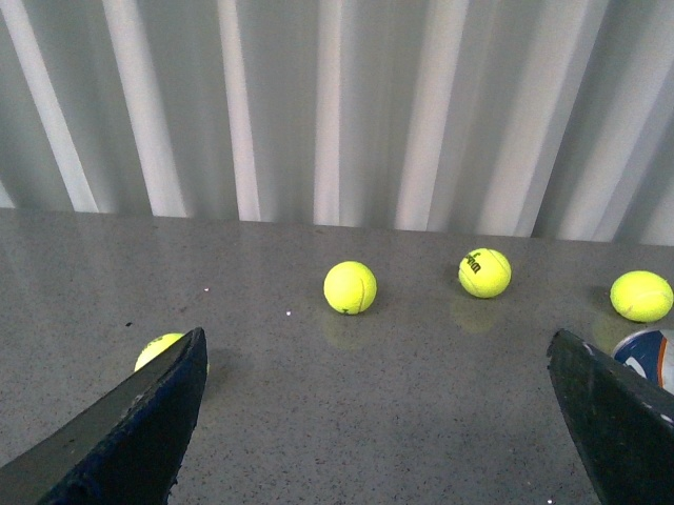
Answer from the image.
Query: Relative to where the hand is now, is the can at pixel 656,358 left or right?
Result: right
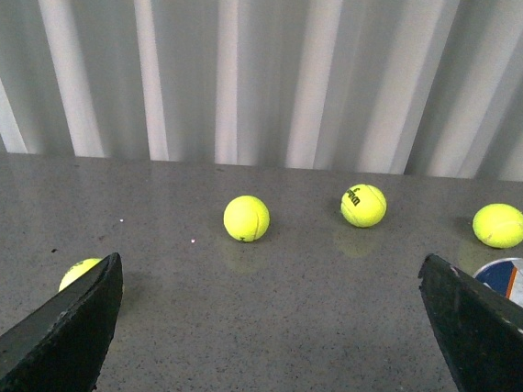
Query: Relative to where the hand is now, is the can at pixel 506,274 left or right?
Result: right
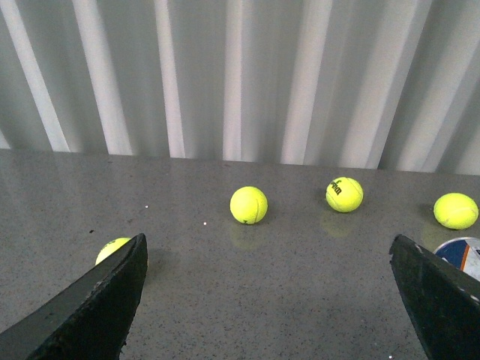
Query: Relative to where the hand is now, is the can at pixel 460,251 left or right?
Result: right
